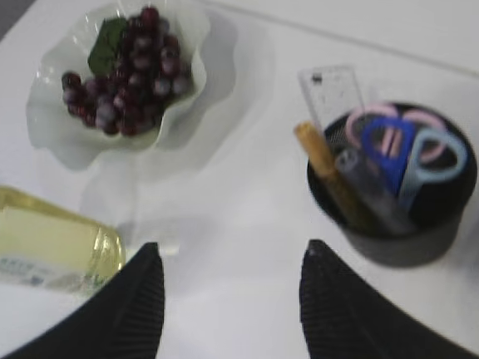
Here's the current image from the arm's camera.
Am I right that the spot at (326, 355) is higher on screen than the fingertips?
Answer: nope
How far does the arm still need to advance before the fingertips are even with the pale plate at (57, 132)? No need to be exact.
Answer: approx. 12 inches
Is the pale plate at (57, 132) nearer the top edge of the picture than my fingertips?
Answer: yep
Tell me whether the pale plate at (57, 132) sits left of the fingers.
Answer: yep
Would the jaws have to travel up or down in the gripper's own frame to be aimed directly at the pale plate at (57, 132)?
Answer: down
